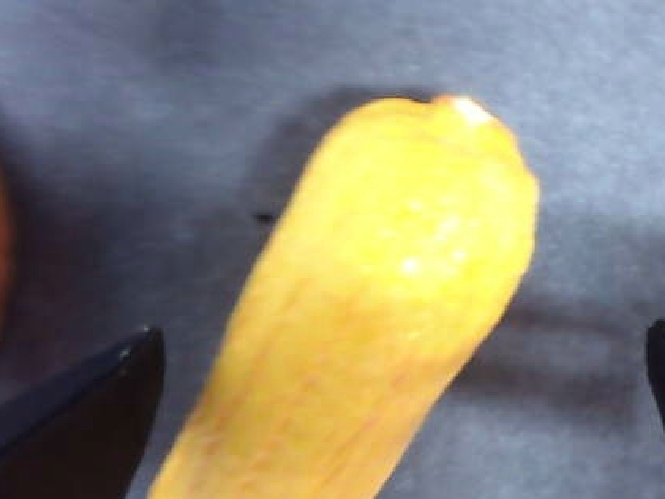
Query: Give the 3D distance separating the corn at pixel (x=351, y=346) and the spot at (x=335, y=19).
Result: 7.9 cm
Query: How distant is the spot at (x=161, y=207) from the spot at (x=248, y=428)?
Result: 7.2 cm
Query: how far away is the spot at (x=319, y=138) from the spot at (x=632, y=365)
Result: 8.3 cm
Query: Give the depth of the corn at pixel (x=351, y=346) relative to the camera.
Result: 11.8 cm
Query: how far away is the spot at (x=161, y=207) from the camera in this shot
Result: 18.1 cm
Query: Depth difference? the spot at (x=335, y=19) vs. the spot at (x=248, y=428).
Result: 3.1 cm
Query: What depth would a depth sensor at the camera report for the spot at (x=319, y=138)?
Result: 16.3 cm
